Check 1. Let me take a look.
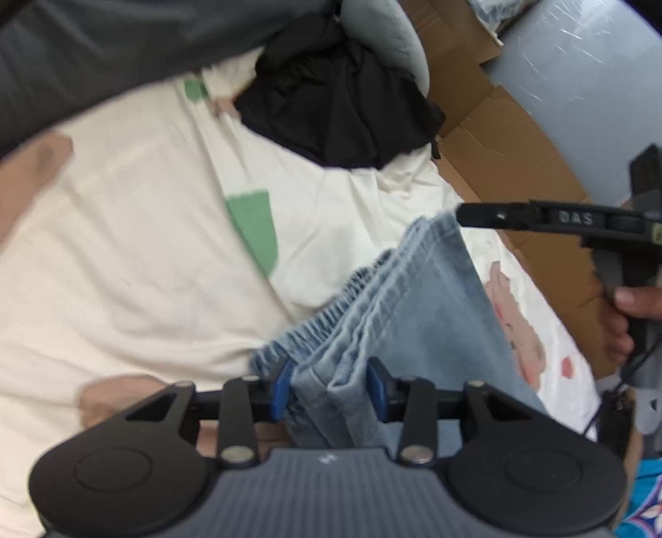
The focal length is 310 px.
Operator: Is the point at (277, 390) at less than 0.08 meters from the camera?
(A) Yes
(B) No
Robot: (B)
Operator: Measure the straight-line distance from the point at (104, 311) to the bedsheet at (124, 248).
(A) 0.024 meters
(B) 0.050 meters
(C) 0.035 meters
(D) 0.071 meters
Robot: (B)
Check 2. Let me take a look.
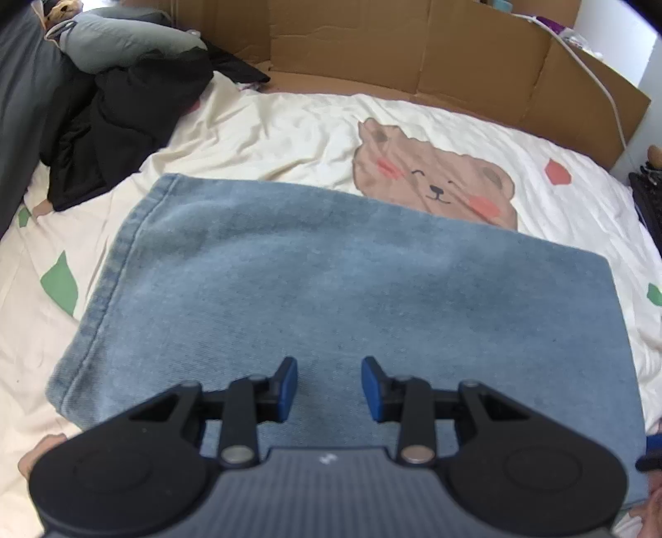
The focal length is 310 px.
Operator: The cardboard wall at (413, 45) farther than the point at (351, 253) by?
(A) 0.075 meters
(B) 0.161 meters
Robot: (B)
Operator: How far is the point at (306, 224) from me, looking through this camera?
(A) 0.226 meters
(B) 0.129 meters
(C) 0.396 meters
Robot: (A)
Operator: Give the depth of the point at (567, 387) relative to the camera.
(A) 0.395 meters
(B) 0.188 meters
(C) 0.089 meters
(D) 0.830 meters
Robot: (B)
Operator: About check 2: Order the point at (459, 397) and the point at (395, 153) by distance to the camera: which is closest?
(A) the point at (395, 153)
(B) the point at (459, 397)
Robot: (B)
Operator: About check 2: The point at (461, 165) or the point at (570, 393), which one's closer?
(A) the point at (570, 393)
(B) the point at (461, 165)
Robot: (A)
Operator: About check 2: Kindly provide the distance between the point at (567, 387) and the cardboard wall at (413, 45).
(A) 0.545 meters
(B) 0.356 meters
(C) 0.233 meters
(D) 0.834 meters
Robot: (A)
